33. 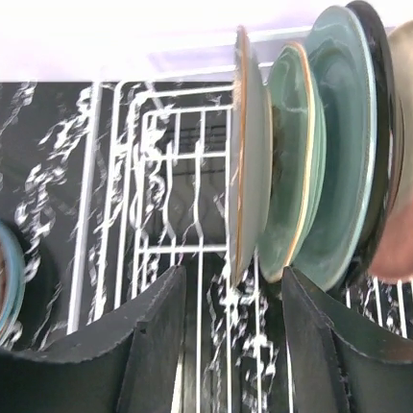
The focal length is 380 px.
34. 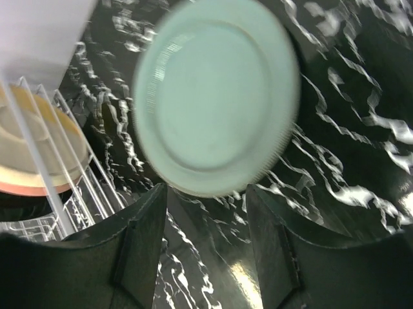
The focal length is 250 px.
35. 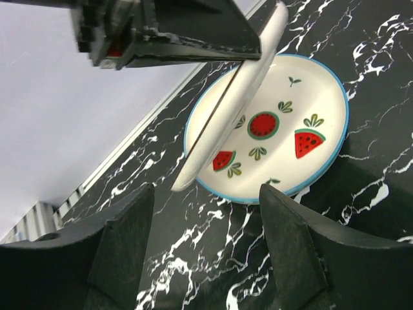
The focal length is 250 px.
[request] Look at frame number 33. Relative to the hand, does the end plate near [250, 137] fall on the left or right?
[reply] Right
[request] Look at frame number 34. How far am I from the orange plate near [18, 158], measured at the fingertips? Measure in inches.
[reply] Roughly 11.4 inches
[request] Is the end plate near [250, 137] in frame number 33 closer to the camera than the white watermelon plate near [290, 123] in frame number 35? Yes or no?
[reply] Yes
